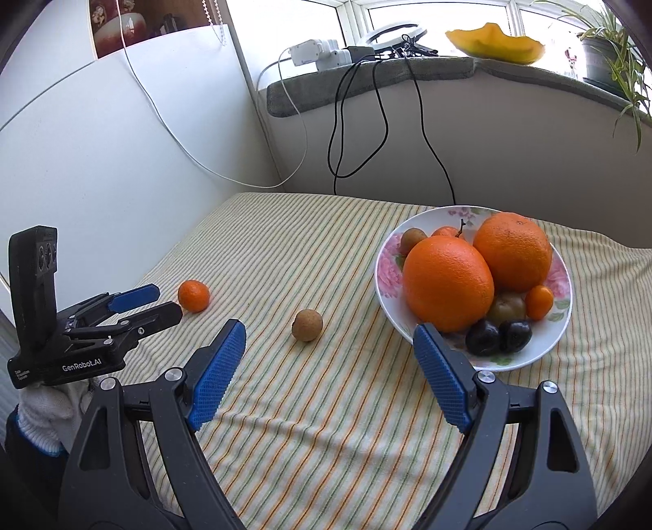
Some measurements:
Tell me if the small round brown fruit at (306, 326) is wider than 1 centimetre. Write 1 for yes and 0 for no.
1
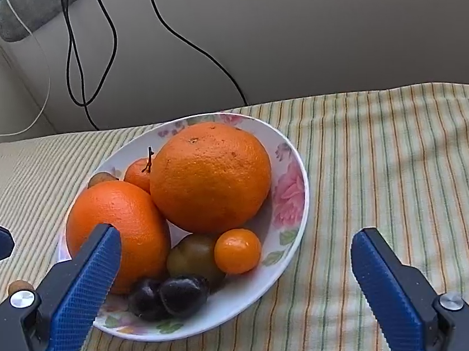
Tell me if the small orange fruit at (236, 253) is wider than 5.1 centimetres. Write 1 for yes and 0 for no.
0
